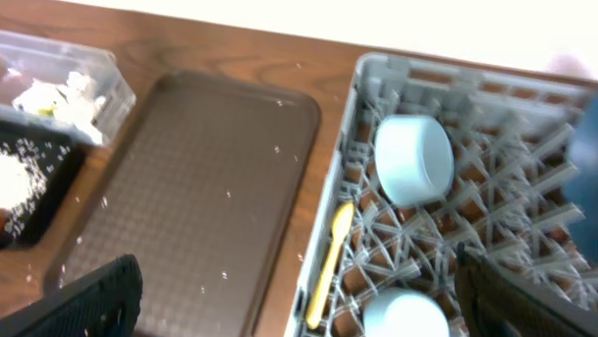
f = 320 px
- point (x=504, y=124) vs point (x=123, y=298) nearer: Point (x=123, y=298).
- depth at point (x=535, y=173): 45 cm.
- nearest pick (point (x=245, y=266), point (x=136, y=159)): Point (x=245, y=266).
